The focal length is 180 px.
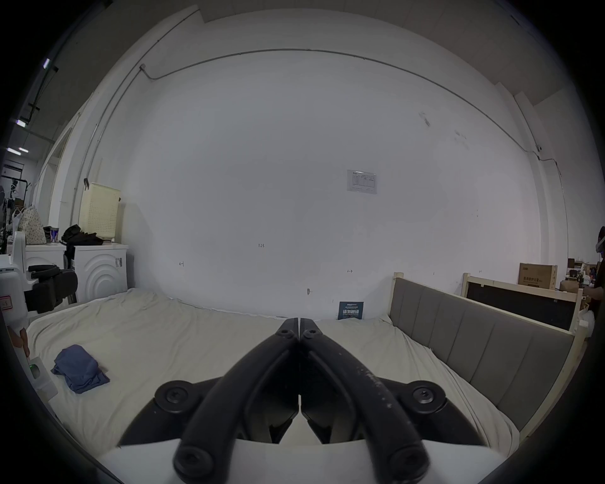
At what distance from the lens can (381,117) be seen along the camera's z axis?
121.4 centimetres

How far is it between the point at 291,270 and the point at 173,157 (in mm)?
1394

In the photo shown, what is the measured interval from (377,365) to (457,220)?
143.0 cm

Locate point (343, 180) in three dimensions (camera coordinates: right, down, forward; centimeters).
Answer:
(28.7, -43.7, 119.8)

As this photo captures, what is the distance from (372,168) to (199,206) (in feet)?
4.328

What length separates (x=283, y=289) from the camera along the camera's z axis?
3.850ft

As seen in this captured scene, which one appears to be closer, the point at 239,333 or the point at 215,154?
the point at 239,333

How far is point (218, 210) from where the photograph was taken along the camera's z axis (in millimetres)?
1177

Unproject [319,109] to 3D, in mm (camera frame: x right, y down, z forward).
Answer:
(139, -1094, 1202)

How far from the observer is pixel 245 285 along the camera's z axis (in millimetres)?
1169

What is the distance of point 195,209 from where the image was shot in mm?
1175

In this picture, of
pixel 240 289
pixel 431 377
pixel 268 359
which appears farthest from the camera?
pixel 240 289

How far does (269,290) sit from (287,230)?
1.381 feet

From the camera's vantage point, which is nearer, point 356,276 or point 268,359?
point 268,359

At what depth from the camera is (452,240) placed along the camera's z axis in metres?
1.198

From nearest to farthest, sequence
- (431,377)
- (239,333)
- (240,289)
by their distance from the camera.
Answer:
(431,377) → (239,333) → (240,289)

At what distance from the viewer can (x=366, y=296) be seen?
3.878 feet

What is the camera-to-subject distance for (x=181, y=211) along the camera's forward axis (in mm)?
1173

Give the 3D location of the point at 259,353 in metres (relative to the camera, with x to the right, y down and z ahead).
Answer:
(-0.019, 0.050, 0.069)

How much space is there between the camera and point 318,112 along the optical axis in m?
1.201

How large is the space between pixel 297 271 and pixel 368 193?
74.4 centimetres

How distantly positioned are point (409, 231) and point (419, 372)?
1.002 metres

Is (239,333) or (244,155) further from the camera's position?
(244,155)
